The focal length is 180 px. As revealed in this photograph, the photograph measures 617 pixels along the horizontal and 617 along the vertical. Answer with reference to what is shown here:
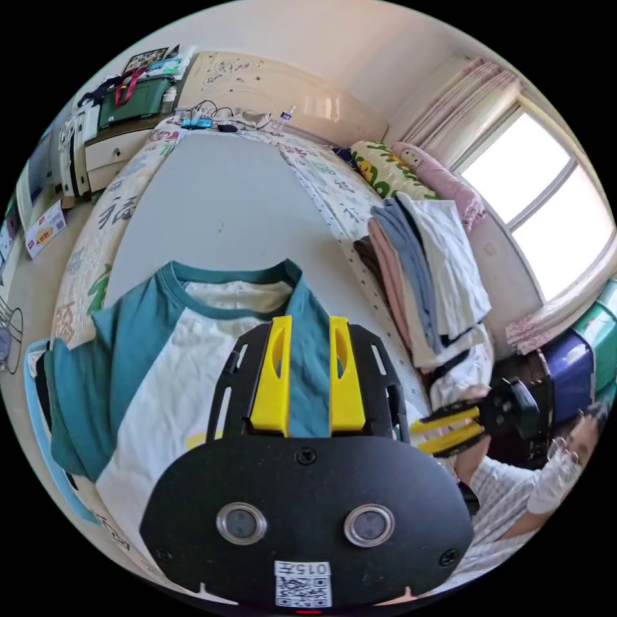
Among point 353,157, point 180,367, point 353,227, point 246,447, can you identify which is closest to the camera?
point 246,447

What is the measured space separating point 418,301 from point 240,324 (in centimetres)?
32.6

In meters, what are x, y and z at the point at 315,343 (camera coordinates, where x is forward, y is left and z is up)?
(0.233, -0.006, -0.038)

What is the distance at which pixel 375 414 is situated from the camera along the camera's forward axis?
0.062m

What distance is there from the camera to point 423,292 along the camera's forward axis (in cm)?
31.8

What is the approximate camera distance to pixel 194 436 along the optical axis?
0.129 meters

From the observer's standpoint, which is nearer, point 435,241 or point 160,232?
point 160,232

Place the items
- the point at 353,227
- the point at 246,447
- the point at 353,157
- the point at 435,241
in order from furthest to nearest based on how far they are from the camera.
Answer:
1. the point at 353,157
2. the point at 353,227
3. the point at 435,241
4. the point at 246,447

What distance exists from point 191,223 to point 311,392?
0.316 metres

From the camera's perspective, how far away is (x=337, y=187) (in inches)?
24.69

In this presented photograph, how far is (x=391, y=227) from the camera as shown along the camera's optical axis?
347 mm

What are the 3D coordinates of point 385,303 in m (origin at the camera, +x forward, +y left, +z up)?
(0.369, -0.163, 0.024)

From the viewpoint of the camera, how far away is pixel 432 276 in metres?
0.300

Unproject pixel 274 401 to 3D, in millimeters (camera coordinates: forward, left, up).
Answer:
(68, 15, -36)

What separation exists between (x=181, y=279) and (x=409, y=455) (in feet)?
0.871

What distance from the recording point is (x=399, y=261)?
1.133ft

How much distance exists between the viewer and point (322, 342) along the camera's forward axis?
0.237 meters

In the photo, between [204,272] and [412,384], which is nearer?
[204,272]

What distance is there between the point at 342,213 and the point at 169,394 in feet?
1.907

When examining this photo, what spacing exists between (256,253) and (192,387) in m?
0.210

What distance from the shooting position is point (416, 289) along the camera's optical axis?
0.327 meters

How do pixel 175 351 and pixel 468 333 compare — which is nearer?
pixel 175 351
